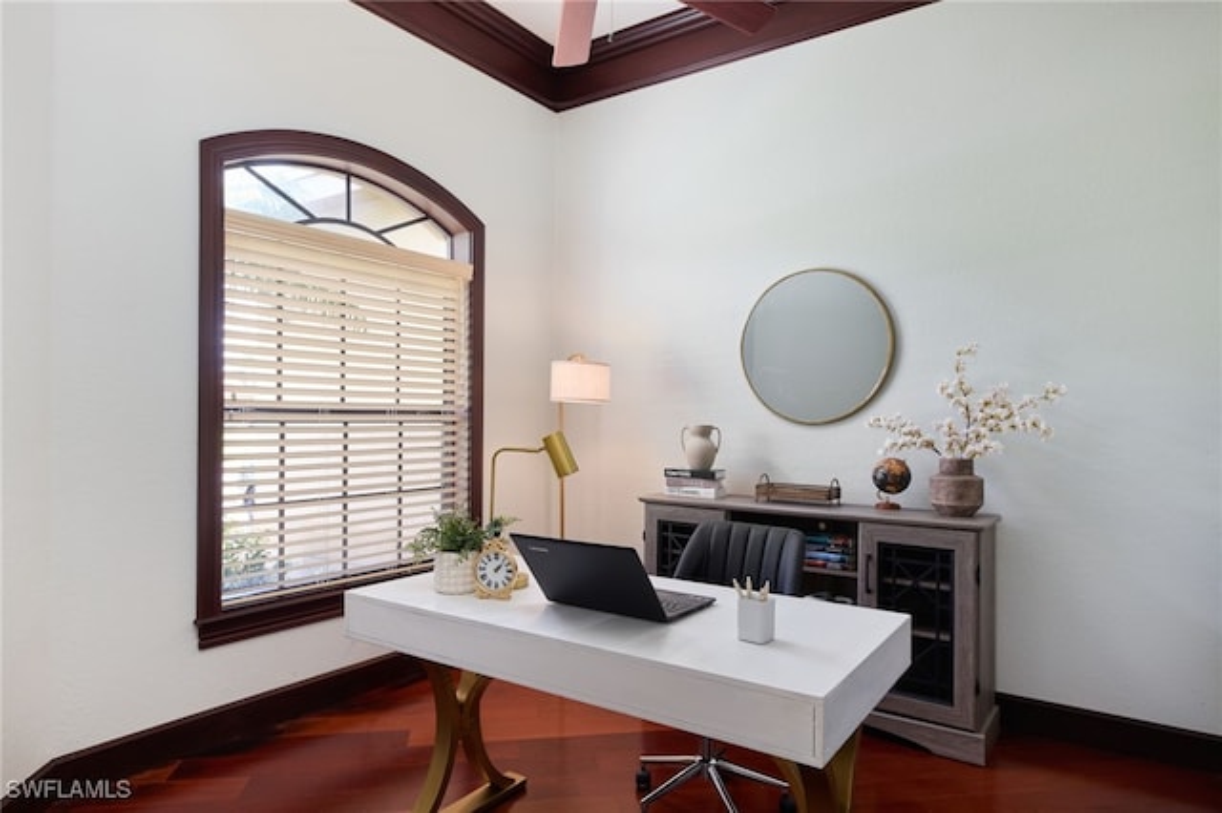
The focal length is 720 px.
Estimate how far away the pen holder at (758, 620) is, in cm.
168.8
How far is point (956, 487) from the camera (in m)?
2.855
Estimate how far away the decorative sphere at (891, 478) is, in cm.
304.3
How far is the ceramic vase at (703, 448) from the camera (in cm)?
354.9
